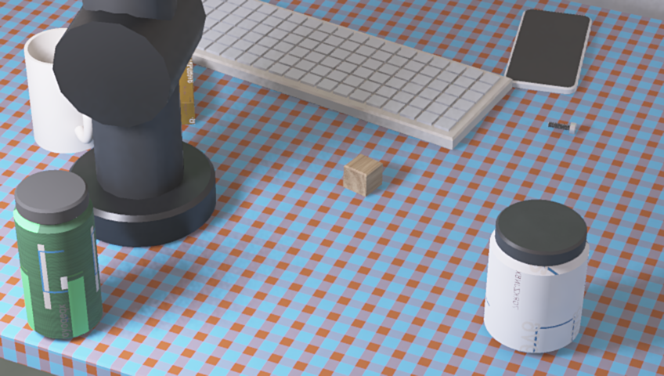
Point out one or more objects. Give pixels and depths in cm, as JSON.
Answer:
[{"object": "keyboard", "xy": [348, 70], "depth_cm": 168.3}, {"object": "block", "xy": [362, 175], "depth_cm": 152.2}]

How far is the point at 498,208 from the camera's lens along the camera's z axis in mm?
1523

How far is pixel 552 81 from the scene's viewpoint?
5.530ft

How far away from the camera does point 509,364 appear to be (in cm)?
135.0

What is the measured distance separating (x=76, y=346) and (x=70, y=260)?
85 millimetres

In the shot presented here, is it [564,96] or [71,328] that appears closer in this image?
[71,328]

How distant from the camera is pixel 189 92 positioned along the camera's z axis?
163.2 centimetres

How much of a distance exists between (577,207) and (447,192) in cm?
12.0

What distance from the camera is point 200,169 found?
4.951 ft

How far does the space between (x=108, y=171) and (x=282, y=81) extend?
0.271 metres

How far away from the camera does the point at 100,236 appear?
147.0cm

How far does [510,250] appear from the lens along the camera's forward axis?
131.1 centimetres

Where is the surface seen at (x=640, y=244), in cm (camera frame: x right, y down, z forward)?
(27.5, 5.0, 148.2)

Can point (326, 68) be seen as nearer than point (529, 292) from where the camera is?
No

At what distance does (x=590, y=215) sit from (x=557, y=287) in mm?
215

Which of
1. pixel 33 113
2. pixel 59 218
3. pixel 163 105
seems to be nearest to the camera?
pixel 59 218

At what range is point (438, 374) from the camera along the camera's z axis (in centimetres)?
134.0

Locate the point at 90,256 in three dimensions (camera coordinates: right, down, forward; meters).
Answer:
(-0.194, 0.055, 1.336)
